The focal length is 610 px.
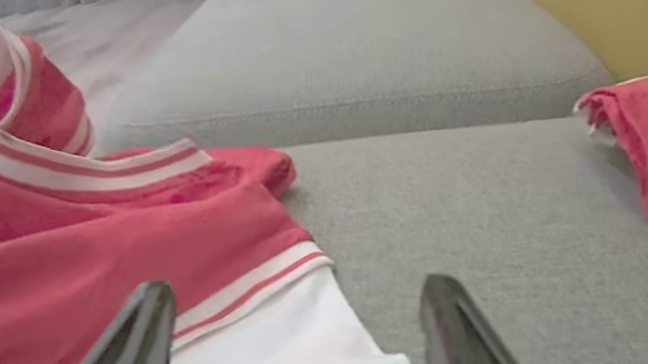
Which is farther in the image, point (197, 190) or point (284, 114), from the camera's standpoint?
point (284, 114)

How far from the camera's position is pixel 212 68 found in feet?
2.275

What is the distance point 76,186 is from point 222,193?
0.200 feet

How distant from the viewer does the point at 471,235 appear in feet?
0.926

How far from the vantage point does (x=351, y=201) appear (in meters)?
0.325

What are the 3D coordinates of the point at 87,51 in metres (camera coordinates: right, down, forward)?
(-0.965, -0.530, 2.507)

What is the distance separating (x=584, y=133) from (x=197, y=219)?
25.7 centimetres

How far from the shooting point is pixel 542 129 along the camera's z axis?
0.406 meters

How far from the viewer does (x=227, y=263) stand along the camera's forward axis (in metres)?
0.251

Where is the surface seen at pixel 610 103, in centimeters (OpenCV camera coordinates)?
(13.7, -3.7, 30.7)

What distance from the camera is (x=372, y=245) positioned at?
0.282m

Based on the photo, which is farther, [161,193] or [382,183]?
[382,183]

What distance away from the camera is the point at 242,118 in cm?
61.8

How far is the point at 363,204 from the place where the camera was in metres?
0.318

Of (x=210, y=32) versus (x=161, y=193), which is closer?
(x=161, y=193)

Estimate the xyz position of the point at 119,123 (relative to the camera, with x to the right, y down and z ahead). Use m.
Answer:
(-0.217, -0.062, 0.647)

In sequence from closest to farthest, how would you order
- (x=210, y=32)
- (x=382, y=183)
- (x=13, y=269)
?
(x=13, y=269) → (x=382, y=183) → (x=210, y=32)

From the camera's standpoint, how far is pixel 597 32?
2.418ft

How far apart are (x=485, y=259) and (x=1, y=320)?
7.49 inches

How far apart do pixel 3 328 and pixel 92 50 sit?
2.510m

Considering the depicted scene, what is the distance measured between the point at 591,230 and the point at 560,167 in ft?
0.237

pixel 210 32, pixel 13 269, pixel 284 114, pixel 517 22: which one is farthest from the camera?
pixel 210 32

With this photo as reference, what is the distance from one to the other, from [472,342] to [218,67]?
2.080ft
